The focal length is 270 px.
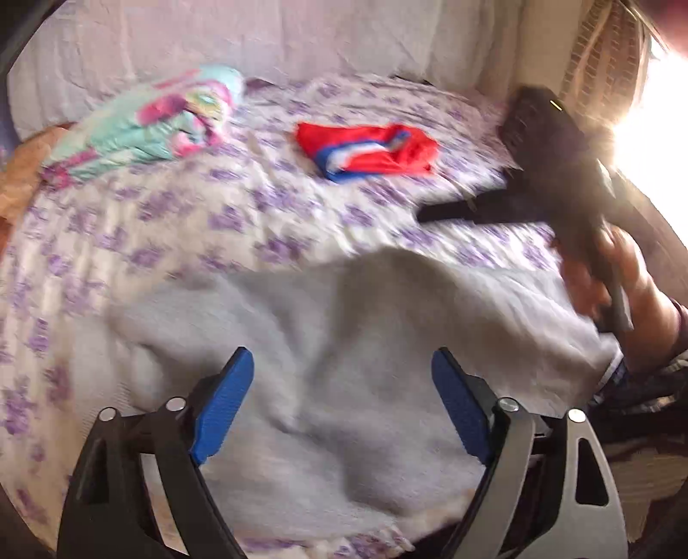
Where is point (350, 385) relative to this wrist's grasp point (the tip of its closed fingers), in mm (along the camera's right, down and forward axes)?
(6, 32, 33)

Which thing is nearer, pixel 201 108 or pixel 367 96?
pixel 201 108

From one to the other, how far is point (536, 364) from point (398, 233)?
0.710 feet

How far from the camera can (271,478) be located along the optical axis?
0.11 m

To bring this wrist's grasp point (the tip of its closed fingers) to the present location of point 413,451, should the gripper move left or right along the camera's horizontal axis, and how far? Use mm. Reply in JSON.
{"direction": "right", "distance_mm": 47}

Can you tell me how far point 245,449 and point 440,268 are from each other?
0.20 m

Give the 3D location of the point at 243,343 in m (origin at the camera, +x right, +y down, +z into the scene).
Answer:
(-0.060, 0.037, 0.150)

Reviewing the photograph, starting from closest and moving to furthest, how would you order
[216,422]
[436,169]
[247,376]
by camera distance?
[216,422], [247,376], [436,169]

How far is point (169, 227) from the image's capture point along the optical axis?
0.25 meters

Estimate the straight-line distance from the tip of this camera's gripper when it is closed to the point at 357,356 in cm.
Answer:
5.2

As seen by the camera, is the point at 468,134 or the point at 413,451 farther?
the point at 468,134

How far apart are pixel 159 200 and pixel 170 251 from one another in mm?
115

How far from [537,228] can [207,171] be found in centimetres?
59.3

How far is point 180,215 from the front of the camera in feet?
0.86

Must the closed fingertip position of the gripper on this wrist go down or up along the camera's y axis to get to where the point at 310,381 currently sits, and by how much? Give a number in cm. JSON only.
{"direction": "down", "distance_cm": 2.6}

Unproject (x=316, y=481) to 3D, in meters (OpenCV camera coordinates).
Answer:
(-0.014, 0.110, 0.116)

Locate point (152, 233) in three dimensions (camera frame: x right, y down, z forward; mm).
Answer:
(-216, -56, 243)

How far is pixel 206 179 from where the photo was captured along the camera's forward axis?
0.31 m

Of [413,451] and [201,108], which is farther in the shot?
[201,108]

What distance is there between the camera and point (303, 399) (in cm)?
14.7

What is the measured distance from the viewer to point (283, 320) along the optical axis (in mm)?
170

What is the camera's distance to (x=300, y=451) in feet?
0.42

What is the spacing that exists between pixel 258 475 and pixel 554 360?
259 mm

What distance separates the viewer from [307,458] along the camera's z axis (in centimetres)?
12.8

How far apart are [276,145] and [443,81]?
27.40 inches

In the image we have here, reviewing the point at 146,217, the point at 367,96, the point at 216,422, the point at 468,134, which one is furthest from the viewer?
the point at 468,134

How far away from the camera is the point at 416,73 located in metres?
0.65
